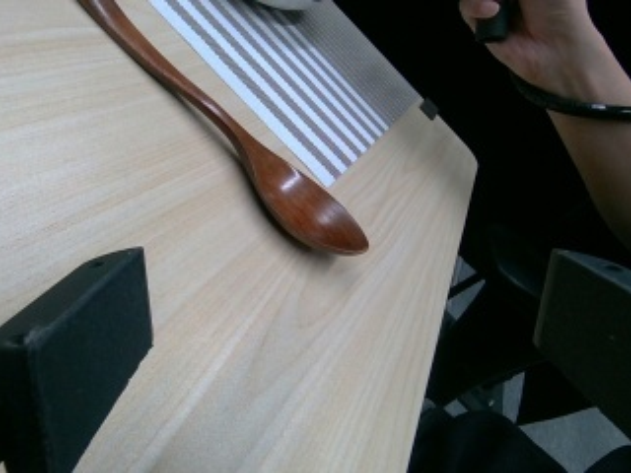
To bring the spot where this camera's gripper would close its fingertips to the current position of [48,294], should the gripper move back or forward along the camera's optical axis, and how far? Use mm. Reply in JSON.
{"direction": "back", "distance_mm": 44}

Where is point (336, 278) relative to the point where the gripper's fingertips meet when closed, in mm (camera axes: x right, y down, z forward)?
(3, 13, 90)

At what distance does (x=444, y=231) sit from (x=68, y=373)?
0.28m

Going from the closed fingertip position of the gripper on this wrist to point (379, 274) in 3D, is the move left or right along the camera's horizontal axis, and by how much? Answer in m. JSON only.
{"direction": "right", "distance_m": 0.027}

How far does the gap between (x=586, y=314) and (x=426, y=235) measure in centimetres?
20.7

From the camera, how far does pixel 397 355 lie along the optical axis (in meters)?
0.20

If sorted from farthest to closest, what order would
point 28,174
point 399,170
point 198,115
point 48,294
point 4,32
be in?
1. point 399,170
2. point 198,115
3. point 4,32
4. point 28,174
5. point 48,294

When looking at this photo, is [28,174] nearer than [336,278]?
Yes

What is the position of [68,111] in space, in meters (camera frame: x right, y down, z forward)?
(-0.093, -0.047, 0.157)

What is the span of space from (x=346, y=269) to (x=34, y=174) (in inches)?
5.33

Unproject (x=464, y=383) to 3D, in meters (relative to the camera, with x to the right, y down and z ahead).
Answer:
(0.171, 0.169, 0.494)

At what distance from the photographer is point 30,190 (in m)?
0.13

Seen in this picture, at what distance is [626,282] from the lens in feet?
0.26

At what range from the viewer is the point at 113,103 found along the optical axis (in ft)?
0.57

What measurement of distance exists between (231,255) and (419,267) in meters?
0.13

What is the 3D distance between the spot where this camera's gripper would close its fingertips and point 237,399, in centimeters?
5.9

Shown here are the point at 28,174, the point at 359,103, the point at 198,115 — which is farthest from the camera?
the point at 359,103

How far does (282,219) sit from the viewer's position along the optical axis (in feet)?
0.62

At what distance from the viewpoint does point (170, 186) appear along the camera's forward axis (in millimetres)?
169

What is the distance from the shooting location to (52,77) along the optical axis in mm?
162

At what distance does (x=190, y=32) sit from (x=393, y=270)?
180 millimetres

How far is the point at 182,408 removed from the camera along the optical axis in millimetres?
124

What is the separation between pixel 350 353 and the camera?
181mm

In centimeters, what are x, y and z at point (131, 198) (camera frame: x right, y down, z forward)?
(-6.7, -1.4, 15.4)

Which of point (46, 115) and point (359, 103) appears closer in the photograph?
point (46, 115)

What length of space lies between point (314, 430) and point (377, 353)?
54 mm

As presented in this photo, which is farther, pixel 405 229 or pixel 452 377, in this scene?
pixel 452 377
